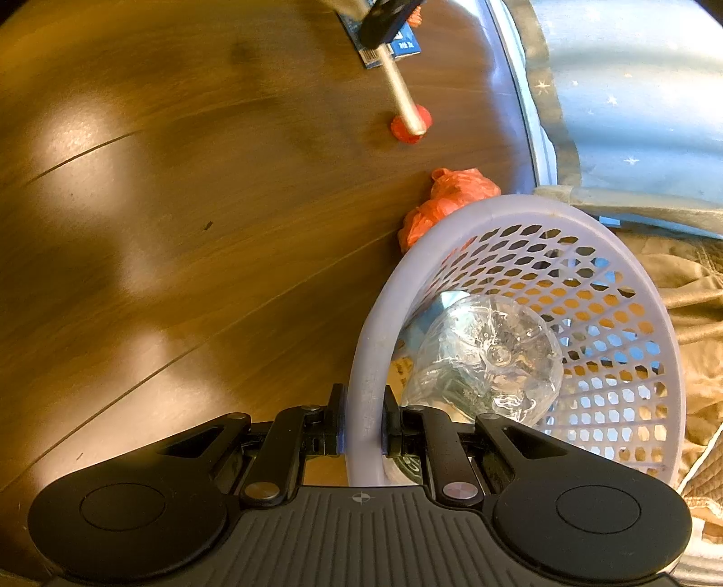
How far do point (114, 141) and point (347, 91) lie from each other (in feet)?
0.629

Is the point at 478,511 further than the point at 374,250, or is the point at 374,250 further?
the point at 374,250

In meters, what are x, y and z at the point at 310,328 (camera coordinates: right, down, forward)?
(-0.035, 0.015, 0.249)

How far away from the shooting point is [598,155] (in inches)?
19.26

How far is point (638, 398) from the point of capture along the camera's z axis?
0.167 meters

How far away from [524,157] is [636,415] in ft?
1.770

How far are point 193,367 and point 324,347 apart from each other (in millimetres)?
105

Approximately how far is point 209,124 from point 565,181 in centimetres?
65.0

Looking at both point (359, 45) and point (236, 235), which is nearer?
point (236, 235)

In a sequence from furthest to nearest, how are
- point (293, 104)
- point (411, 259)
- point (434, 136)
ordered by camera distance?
point (434, 136), point (293, 104), point (411, 259)

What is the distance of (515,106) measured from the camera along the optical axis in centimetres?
51.4

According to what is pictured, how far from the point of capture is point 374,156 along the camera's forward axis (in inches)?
10.86

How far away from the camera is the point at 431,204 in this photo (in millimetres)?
286

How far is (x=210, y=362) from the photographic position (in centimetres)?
19.7

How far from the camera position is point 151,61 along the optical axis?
137 millimetres

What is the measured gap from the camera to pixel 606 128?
0.422 meters

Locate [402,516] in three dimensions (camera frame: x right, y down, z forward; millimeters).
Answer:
(8, 35, 49)

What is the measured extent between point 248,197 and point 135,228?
7.7 cm

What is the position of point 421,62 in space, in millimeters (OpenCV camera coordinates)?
(74, -283, 309)

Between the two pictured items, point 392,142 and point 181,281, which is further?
point 392,142

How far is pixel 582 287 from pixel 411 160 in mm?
206

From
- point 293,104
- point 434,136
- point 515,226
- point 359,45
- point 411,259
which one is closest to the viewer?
point 411,259

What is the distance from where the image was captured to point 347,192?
25.9 centimetres
